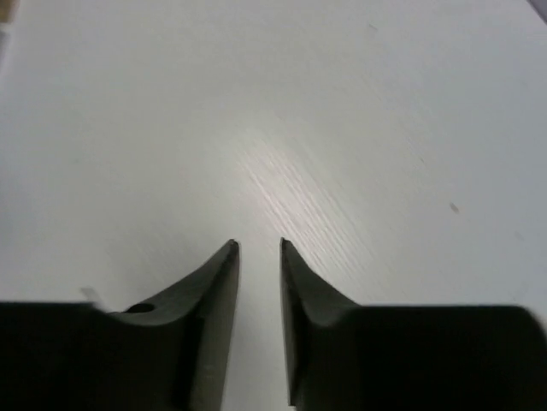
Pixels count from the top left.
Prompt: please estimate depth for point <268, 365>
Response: about 310 mm

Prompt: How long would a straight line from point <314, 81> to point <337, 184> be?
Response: about 108 mm

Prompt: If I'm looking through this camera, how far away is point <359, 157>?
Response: about 337 mm

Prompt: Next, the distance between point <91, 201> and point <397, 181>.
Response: about 299 mm

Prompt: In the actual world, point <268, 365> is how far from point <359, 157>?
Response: about 218 mm

